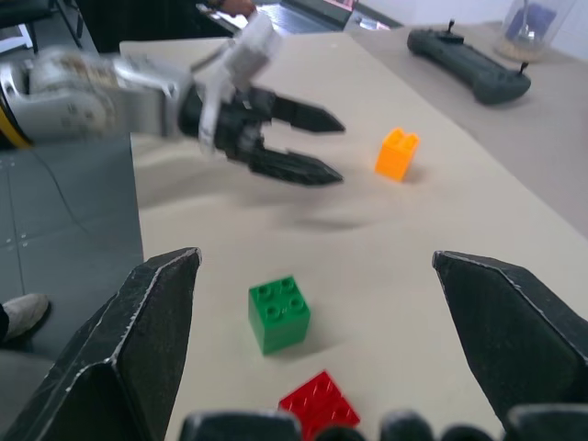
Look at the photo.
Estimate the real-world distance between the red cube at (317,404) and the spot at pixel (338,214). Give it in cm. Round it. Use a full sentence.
The spot at pixel (338,214) lies at a distance from the red cube at (317,404) of about 18cm.
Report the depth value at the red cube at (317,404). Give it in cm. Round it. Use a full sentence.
The camera sees the red cube at (317,404) at a depth of 19cm.
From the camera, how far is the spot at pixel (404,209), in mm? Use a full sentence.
From the lens, the spot at pixel (404,209) is about 347mm away.
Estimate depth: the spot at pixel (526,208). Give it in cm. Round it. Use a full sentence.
The spot at pixel (526,208) has a depth from the camera of 36cm.
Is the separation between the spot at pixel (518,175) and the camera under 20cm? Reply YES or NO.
NO
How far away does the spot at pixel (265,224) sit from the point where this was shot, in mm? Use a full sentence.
The spot at pixel (265,224) appears at a camera distance of 318mm.
